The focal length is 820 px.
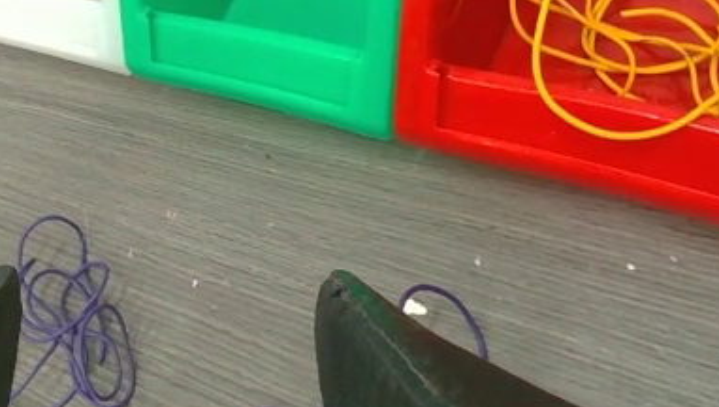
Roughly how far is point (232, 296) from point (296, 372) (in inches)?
1.55

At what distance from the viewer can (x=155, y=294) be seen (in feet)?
1.025

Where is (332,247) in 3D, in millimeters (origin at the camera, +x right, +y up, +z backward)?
(-11, -16, -301)

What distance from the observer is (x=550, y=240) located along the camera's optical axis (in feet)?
0.925

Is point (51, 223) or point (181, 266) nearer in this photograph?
point (181, 266)

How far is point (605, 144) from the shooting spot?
0.247m

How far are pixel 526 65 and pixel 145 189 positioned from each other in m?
0.156

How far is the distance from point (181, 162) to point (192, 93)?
1.37 inches

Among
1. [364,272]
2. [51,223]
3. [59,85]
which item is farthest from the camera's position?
[59,85]

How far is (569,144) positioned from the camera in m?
0.252

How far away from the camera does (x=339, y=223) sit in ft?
1.000

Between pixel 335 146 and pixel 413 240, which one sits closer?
pixel 413 240

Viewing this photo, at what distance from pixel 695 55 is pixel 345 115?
11.1 centimetres

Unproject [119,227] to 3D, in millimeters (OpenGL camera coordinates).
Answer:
(-101, -10, -332)

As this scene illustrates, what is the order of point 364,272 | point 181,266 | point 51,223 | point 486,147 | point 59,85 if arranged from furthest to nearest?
point 59,85 → point 51,223 → point 181,266 → point 364,272 → point 486,147

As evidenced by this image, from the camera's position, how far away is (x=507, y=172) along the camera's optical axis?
0.296m

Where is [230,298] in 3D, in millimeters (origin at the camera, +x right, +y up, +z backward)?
(-49, -36, -304)

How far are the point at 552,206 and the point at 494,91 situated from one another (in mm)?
51

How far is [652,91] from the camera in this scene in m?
0.288

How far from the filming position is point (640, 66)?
0.292 meters

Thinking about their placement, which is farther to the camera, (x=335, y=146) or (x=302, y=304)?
(x=335, y=146)

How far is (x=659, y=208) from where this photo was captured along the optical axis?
0.252 meters

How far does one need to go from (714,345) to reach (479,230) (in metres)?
0.074
